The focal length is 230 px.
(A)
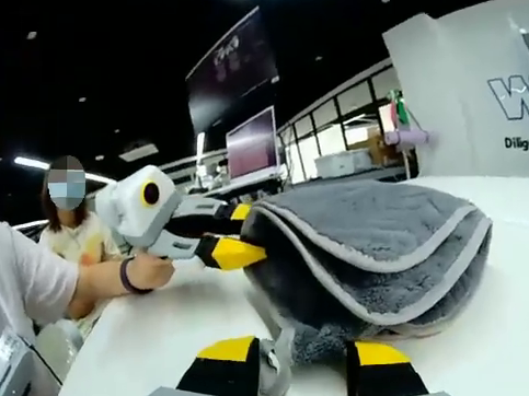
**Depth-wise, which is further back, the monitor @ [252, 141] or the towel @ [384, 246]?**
monitor

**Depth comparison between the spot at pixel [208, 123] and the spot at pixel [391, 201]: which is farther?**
spot at pixel [208, 123]

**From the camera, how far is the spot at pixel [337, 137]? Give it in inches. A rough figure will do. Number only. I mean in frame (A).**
188

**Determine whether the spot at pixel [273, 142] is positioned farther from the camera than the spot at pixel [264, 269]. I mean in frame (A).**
yes

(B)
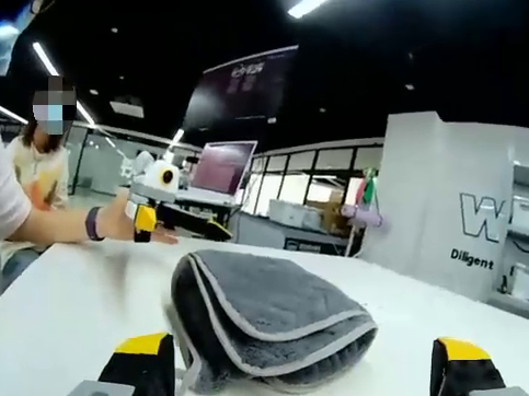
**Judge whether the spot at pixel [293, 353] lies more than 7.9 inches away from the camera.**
no

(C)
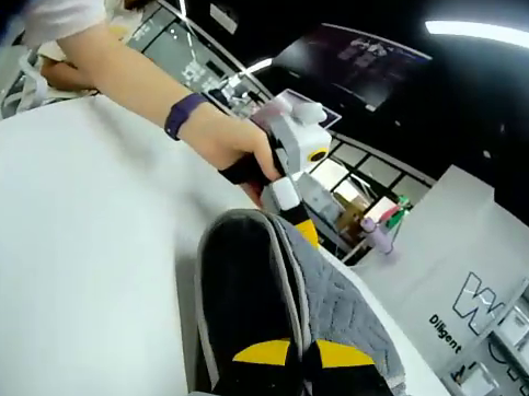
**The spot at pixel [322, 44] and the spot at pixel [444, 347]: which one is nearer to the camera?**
spot at pixel [322, 44]

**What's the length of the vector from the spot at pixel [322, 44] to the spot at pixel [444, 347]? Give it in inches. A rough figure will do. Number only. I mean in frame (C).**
108

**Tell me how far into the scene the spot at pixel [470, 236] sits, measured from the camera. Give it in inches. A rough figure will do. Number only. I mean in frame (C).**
71

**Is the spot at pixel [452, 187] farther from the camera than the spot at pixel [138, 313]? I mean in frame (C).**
yes

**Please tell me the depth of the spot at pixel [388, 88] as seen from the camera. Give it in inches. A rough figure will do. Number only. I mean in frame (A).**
125

